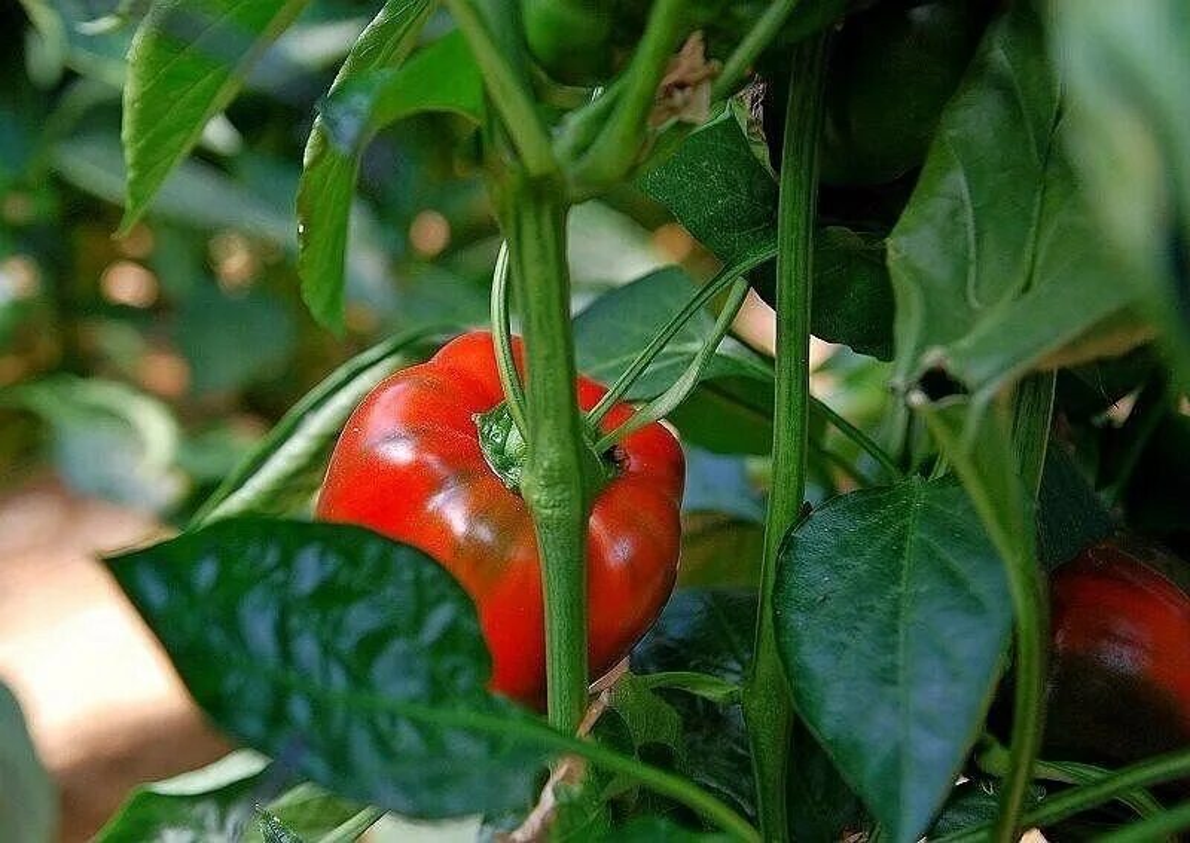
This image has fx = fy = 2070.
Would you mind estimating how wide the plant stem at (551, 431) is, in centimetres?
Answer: 1.2
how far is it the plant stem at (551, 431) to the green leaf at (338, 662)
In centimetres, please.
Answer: 7.0
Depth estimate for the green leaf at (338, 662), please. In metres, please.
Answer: 0.441
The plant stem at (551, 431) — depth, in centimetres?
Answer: 46.4
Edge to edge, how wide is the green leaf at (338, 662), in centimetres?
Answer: 5.2
